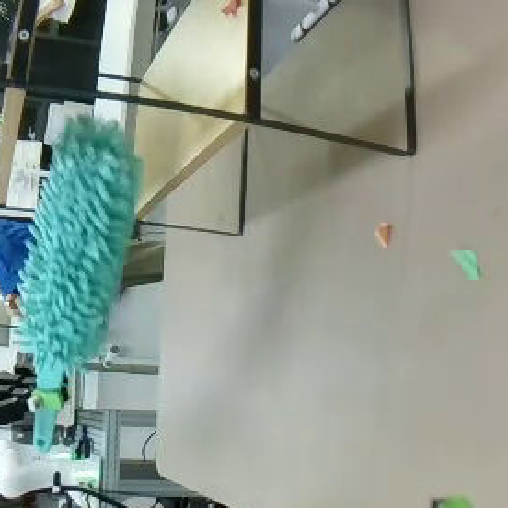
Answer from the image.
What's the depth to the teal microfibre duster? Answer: Approximately 64.0 cm.
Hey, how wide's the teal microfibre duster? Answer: Approximately 9.9 cm.
